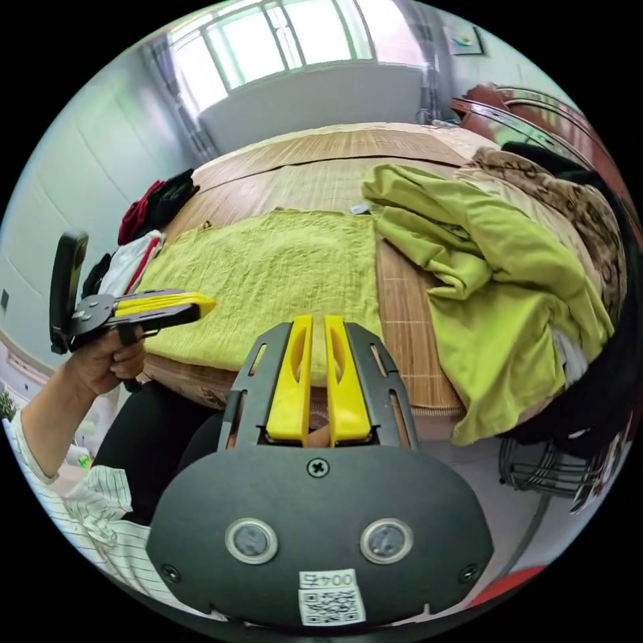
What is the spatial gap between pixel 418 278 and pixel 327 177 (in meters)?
0.568

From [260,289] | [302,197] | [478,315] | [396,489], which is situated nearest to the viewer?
[396,489]

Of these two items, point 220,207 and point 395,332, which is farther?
point 220,207

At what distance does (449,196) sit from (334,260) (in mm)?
284

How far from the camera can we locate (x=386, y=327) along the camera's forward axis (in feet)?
1.018

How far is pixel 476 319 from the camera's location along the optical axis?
259 mm

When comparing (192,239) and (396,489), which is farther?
(192,239)

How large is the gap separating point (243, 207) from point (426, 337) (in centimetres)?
72.6

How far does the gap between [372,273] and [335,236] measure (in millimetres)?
139

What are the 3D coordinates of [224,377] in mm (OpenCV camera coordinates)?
(-193, 95, 328)

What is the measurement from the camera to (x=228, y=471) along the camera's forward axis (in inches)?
1.71

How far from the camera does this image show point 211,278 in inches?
16.75

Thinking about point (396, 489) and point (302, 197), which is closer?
point (396, 489)

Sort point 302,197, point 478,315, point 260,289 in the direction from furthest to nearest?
1. point 302,197
2. point 260,289
3. point 478,315

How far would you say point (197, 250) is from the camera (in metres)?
0.480

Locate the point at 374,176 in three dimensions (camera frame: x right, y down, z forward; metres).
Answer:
(0.141, -0.421, 0.411)

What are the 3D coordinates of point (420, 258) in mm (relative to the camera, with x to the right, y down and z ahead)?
(192, -138, 326)

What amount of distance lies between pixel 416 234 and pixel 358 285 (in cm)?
18.6

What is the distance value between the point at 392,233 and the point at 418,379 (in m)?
0.308

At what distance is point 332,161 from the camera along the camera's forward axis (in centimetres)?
66.5

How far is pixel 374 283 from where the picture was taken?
343mm

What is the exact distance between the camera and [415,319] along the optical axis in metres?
0.307

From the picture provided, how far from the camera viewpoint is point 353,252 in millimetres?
378
